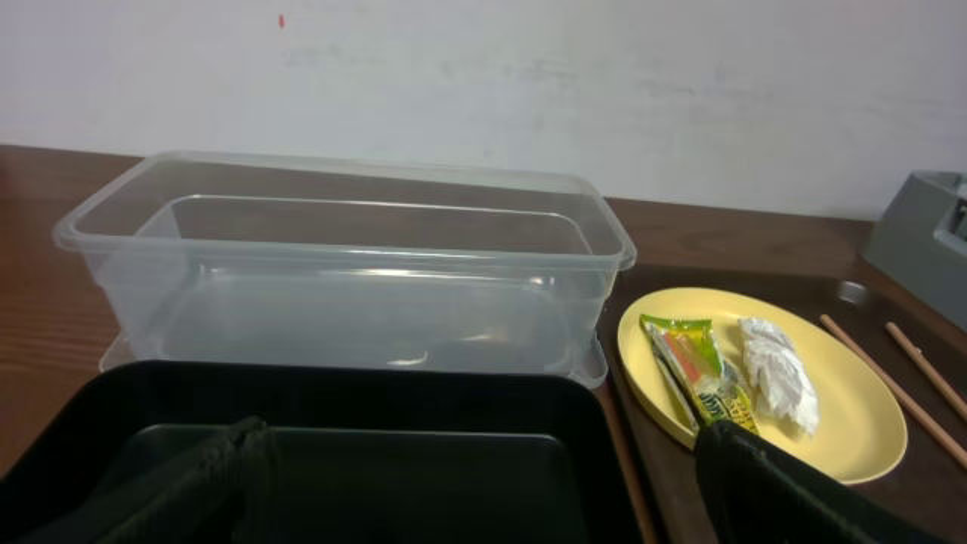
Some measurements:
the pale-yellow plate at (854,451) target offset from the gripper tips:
23.0 cm right, then 16.2 cm down, then 15.4 cm forward
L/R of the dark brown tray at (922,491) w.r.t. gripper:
Right
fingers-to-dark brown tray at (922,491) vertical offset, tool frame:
17.1 cm down
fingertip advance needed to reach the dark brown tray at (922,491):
13.2 cm
